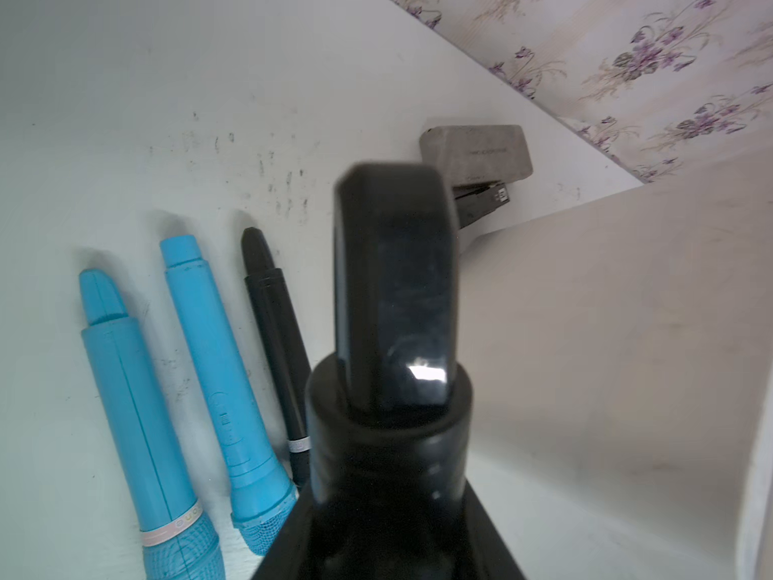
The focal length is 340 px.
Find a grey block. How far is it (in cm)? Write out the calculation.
Location: (475, 149)
Endpoints: (473, 126), (478, 183)
Span in the image = sqrt((478 - 473)^2 + (183 - 126)^2) = 57 px
Physical span ≈ 6.6 cm
Distance from the camera = focal length * physical span / span in the image = 340 * 6.6 / 57 = 39.4 cm
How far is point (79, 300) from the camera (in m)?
0.240
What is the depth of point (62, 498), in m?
0.229
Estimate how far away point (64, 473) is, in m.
0.230
